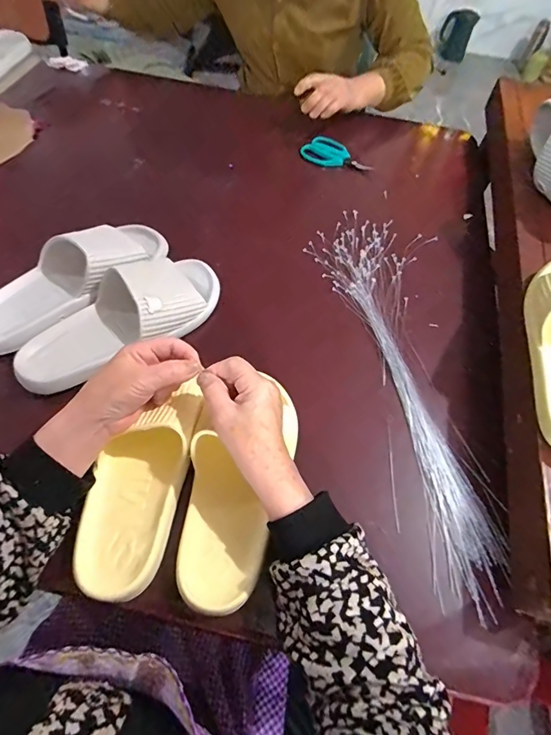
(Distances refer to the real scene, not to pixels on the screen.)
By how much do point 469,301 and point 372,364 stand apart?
21.4cm

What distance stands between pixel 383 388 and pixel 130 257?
14.95 inches

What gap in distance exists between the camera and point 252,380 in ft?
1.227

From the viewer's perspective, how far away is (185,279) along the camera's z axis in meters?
0.561

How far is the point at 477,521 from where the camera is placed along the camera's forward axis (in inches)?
17.17

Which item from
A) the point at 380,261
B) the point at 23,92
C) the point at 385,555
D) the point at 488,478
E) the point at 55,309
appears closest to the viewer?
the point at 385,555

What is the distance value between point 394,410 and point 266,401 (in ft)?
0.669

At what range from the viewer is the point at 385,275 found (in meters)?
0.620

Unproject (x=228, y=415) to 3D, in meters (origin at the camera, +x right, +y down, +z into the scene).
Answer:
(-0.041, 0.042, 0.362)

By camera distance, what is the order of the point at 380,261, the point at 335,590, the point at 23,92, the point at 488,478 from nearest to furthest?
the point at 335,590, the point at 488,478, the point at 380,261, the point at 23,92

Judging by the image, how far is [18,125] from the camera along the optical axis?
2.481 ft

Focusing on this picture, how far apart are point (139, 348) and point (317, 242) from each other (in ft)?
1.230

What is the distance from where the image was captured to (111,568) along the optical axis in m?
0.378

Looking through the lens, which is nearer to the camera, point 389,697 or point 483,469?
point 389,697

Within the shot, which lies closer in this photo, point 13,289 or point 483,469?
point 483,469

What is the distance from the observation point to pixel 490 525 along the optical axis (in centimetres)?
43.6

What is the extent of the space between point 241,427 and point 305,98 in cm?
72.1

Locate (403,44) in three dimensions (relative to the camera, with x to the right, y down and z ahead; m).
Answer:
(0.275, -0.693, 0.858)

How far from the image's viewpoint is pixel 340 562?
13.22 inches

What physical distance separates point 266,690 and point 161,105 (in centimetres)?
106.3

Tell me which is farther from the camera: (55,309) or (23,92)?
(23,92)

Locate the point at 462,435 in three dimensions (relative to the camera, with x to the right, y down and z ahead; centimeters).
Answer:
(22.5, 8.2, 49.3)

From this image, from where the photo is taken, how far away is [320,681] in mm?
313
